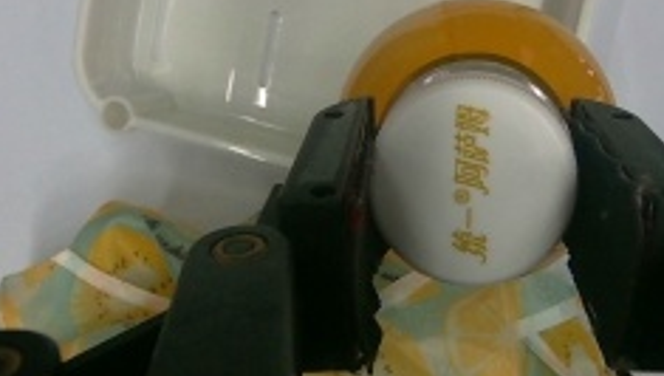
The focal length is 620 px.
How much extra depth does the spot at pixel (151, 111) have over the spot at pixel (648, 284), in mm? Answer in a sentence. Answer: The depth gap between the spot at pixel (648, 284) and the farther spot at pixel (151, 111) is 210mm.
The spot at pixel (100, 148) further away than the spot at pixel (558, 32)? Answer: Yes
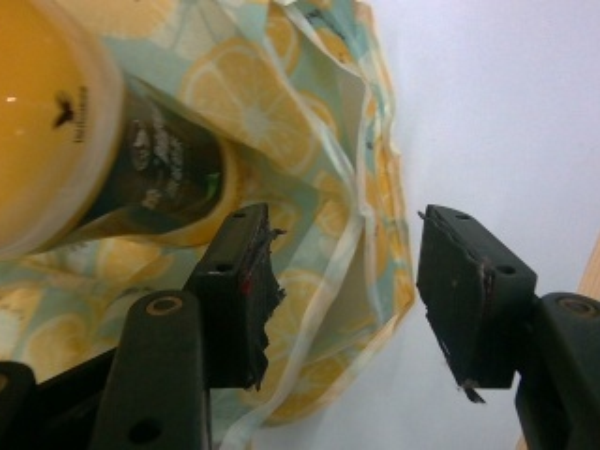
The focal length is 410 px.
The spot at pixel (396, 370) further away than the spot at pixel (165, 345)? Answer: Yes
